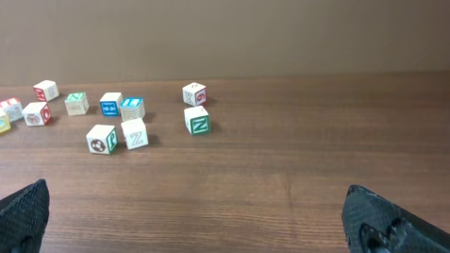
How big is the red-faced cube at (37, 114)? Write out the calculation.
Actual size ≈ 4.0 cm
Endpoints: (33, 102), (40, 124)
Size in the image = sqrt((40 - 33)^2 + (124 - 102)^2) = 23 px
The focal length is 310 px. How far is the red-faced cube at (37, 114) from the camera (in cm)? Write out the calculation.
Distance = focal length * actual size / size in the image = 310 * 4.0 / 23 = 53.9 cm
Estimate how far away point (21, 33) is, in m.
0.632
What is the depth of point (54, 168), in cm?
40.8
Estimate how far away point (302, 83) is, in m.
0.586
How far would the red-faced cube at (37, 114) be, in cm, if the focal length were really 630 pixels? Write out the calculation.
Distance = focal length * actual size / size in the image = 630 * 4.0 / 23 = 109.6 cm
